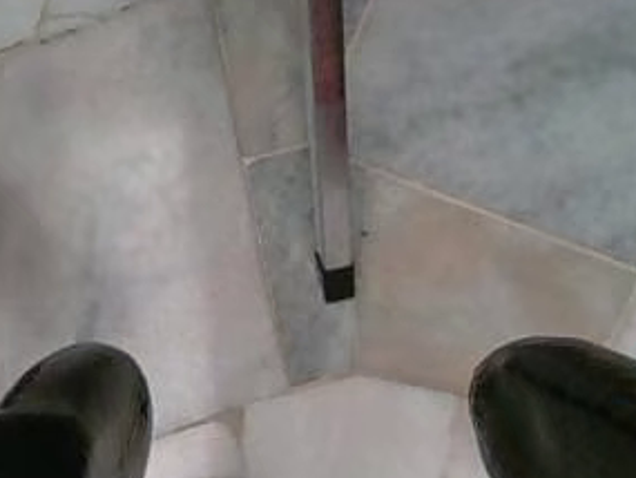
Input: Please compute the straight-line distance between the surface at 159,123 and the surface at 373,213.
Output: ~6.9 inches
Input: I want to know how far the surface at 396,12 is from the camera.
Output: ~28.2 inches
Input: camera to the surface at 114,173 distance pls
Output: ~26.5 inches
